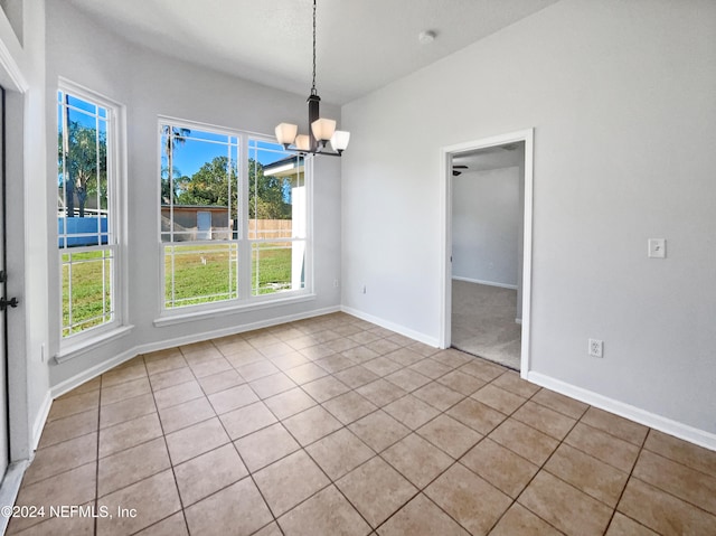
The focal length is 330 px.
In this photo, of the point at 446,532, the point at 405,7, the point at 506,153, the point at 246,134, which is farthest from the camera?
the point at 506,153

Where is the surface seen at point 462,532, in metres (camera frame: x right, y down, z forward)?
(0.46, 1.17, 1.47)

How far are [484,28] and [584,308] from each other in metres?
2.50

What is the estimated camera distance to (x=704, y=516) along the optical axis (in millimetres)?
1549

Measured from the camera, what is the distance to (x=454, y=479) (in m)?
1.78

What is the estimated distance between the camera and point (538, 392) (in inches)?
107

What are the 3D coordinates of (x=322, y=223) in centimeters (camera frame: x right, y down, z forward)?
(-51, -65, 483)

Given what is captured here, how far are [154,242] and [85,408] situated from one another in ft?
5.51

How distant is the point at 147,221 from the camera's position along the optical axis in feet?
11.2

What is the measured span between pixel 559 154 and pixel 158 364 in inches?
159

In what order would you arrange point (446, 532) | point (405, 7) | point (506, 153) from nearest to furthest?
point (446, 532) → point (405, 7) → point (506, 153)

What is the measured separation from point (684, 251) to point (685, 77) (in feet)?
3.50

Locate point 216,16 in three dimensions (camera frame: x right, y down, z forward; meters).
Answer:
(-1.17, -2.08, 2.73)

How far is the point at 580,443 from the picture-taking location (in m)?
2.07

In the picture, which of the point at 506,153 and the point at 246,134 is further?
the point at 506,153

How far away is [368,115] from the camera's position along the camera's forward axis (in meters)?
4.39

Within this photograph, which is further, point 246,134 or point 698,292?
point 246,134

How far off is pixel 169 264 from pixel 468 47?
380 centimetres

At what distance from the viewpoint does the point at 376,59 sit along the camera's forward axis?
343cm

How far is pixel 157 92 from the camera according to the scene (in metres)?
3.38

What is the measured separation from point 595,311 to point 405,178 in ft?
7.78

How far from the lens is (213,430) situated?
2.20m

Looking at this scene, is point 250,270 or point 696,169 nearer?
point 696,169
